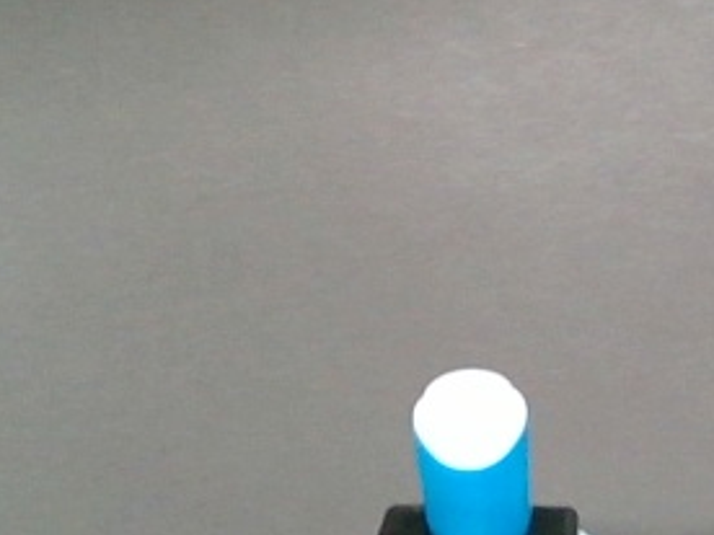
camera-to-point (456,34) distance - 33.0 cm
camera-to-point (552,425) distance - 31.5 cm
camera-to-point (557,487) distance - 31.3 cm
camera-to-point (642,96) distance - 32.1 cm
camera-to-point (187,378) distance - 32.8 cm
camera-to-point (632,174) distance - 31.9 cm
